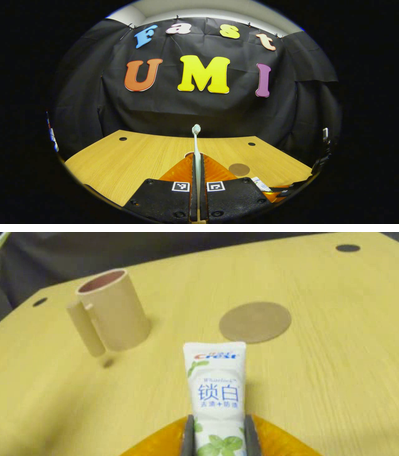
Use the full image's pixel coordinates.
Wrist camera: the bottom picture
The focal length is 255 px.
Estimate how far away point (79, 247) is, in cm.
67.9
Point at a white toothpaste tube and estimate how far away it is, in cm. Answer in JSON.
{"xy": [216, 412], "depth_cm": 13.0}
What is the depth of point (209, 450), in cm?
11.2
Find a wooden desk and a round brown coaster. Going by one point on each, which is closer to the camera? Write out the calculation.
Wooden desk: pixel (391, 364), depth ≈ 20.2 cm
Round brown coaster: pixel (254, 322), depth ≈ 31.7 cm
Comparison: 20.2 < 31.7
Answer: wooden desk
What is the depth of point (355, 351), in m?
0.232
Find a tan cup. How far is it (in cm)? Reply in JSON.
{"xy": [113, 308], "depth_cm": 28.0}
